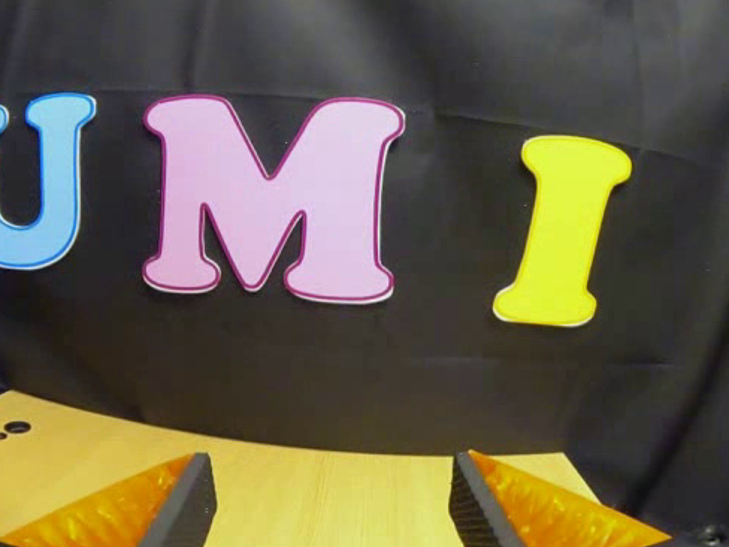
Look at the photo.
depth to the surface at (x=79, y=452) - 0.615 m
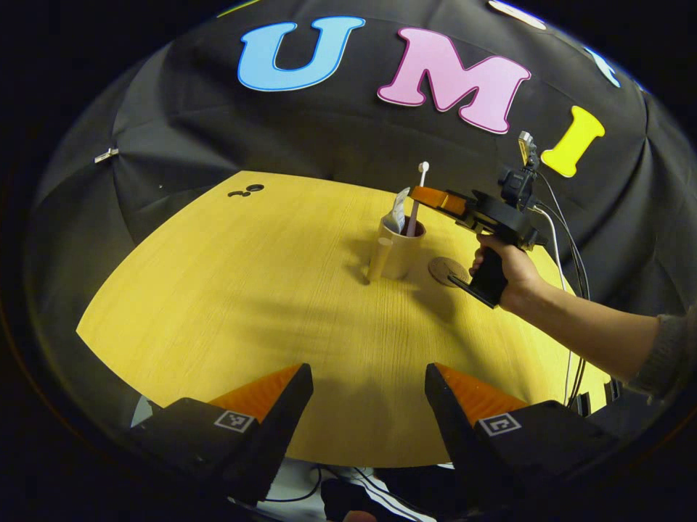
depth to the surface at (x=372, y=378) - 0.251 m
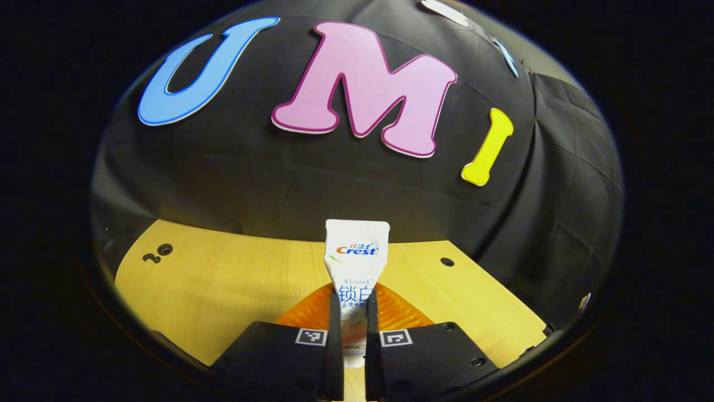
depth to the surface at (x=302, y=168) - 0.332 m
